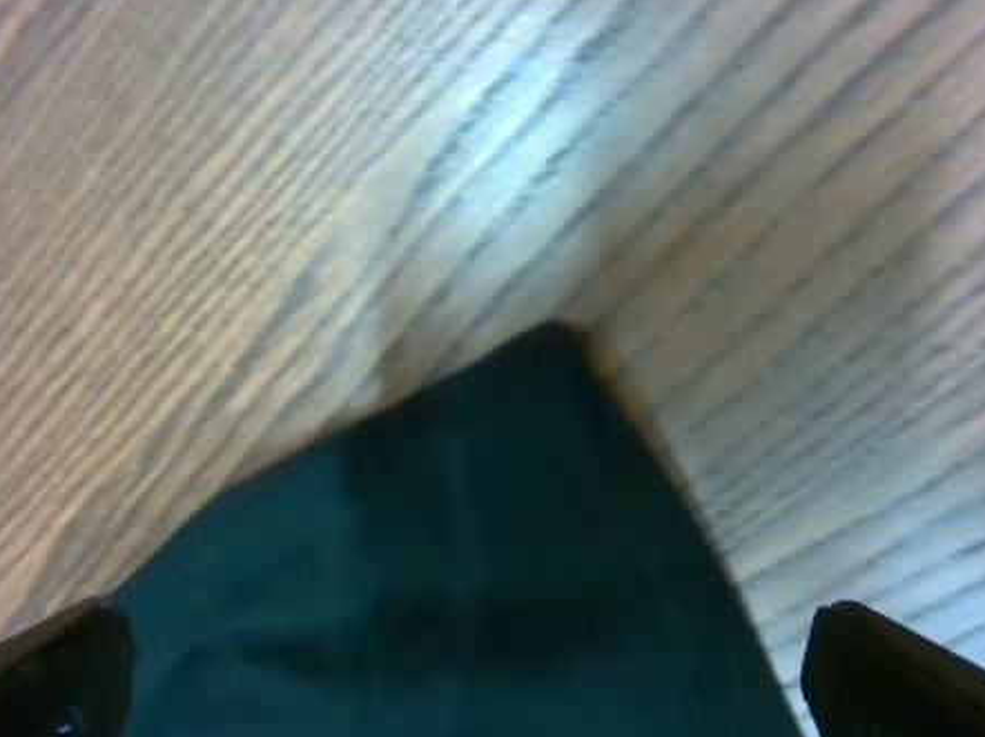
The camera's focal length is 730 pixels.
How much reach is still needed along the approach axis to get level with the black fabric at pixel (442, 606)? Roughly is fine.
7 cm.
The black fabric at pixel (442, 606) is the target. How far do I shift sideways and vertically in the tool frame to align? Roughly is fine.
Left: 1 cm and down: 6 cm.
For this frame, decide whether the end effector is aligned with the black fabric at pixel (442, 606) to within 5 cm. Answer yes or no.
no
